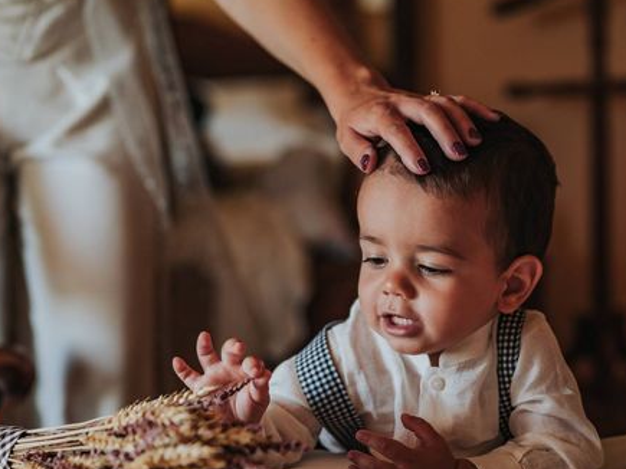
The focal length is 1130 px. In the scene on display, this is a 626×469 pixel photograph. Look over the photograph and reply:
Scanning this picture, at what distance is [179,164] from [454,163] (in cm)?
93

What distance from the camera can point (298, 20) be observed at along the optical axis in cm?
131

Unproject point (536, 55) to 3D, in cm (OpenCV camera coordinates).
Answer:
(82, -66, 414)

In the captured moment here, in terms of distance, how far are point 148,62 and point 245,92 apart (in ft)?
9.34

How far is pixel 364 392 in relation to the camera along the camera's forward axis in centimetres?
112

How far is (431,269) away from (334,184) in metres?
3.13

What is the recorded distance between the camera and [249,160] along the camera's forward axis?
14.4 feet

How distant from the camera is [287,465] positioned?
3.55ft

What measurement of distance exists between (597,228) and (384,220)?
2.67m

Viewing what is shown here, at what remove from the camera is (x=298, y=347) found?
3586mm

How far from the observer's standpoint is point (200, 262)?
3400 mm

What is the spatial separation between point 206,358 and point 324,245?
9.27ft

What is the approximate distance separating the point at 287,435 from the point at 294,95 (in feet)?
11.6

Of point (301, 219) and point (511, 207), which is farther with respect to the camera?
point (301, 219)

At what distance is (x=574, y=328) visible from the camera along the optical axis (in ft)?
11.6

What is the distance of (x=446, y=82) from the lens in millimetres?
4197

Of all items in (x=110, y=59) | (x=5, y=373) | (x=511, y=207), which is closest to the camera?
(x=511, y=207)

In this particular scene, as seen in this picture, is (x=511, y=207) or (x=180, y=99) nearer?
(x=511, y=207)

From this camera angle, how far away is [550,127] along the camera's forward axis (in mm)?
4165

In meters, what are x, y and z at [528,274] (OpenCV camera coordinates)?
(0.21, 0.04, 1.11)

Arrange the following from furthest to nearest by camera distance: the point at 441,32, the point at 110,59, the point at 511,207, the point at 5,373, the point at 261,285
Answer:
the point at 441,32 > the point at 261,285 > the point at 110,59 > the point at 5,373 > the point at 511,207

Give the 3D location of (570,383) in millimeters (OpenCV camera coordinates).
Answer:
(250, 145, 1103)
